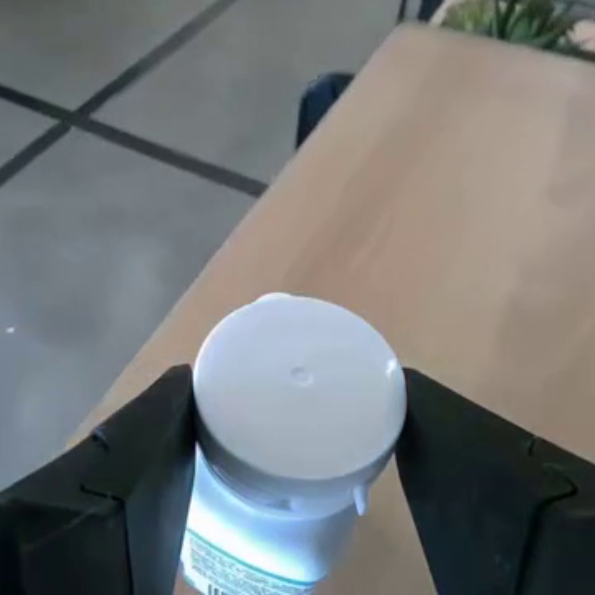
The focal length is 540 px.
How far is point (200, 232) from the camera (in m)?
1.58
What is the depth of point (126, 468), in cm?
6.5
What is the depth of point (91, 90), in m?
2.08
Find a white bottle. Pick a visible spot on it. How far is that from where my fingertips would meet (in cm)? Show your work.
Where the fingertips would meet: pixel (304, 395), depth ~ 11.0 cm
White bottle: pixel (296, 371), depth ~ 8.9 cm
Forward = object depth - fingertip depth = 8.9 - 11.0 = -2.1 cm
Right of the fingertips ~ -0.3 cm
Down from the fingertips ~ -0.8 cm
Distance = sqrt(forward**2 + right**2 + down**2) = sqrt((-2.1)**2 + (-0.3)**2 + (-0.8)**2) = 2.3 cm
